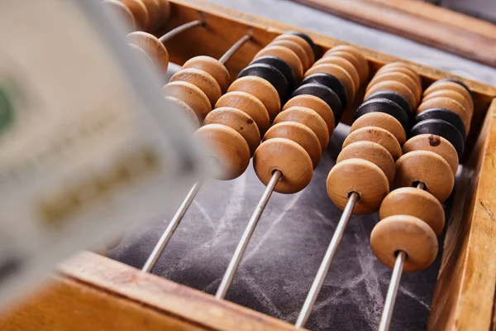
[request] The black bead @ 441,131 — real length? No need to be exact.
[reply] about 2 cm
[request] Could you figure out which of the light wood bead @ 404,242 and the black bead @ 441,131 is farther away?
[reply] the black bead
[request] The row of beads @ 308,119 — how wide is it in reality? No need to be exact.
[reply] about 2 cm
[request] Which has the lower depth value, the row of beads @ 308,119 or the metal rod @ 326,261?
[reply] the metal rod
